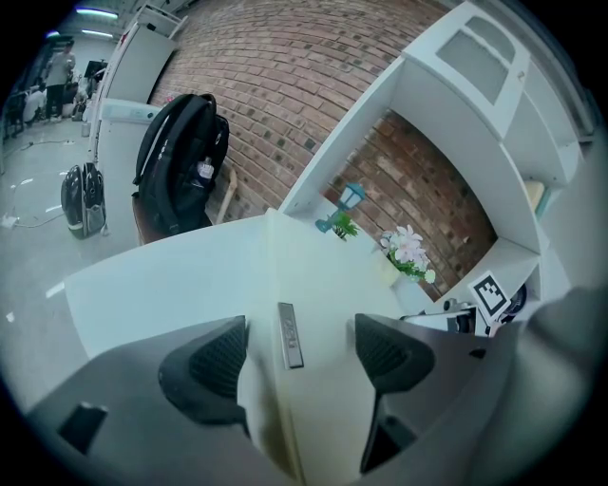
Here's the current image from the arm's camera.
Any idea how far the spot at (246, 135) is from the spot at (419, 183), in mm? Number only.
840
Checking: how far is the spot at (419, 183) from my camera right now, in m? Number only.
0.463
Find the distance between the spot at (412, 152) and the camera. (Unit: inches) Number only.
17.0
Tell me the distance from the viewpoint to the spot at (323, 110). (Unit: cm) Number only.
47.9
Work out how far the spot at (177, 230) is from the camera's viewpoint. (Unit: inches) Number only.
18.2
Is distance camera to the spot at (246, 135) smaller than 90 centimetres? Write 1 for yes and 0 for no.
1
